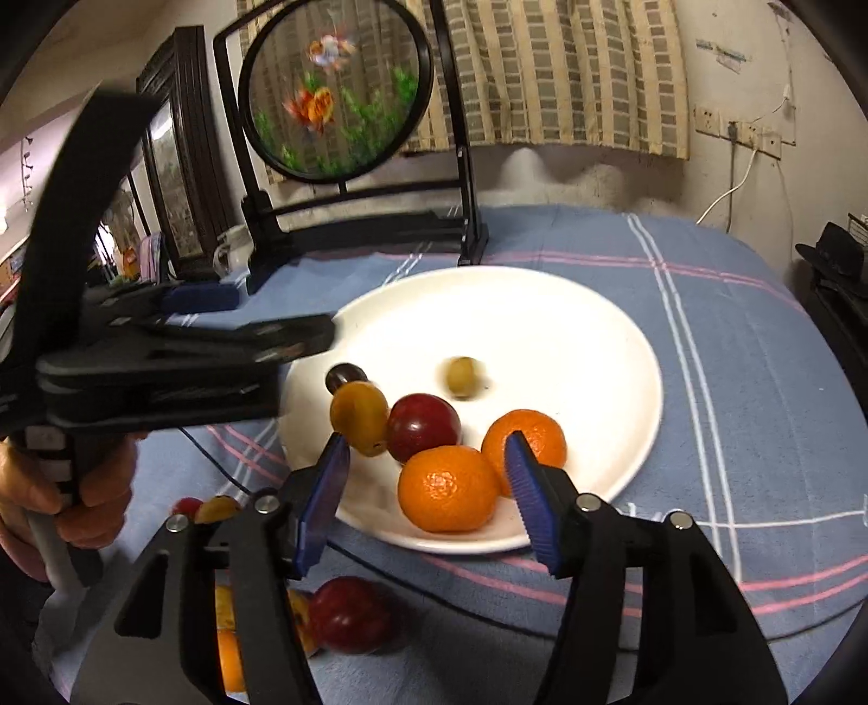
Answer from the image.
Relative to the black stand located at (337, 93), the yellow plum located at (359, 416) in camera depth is closer.
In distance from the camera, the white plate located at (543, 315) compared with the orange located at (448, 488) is farther.
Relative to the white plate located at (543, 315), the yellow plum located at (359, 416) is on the left in the image.
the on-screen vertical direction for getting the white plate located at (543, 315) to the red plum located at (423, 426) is down
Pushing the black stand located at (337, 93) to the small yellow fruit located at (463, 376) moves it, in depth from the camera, closer
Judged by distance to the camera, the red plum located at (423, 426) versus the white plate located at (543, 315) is closer.
